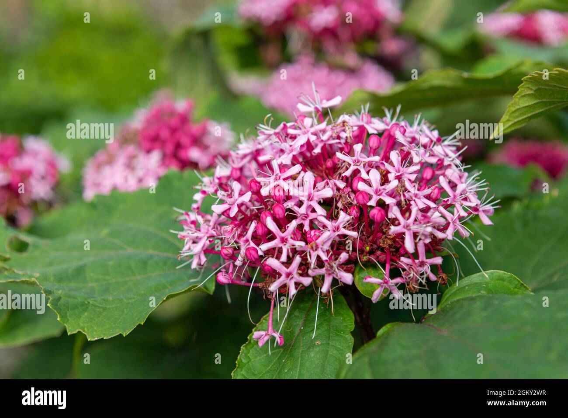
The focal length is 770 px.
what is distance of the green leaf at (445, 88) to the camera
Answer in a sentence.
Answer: It's 33.5 cm away.
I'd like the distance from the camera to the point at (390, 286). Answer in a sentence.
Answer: The point at (390, 286) sits about 25.6 cm away.
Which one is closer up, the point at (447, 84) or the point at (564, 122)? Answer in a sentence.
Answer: That's the point at (447, 84).
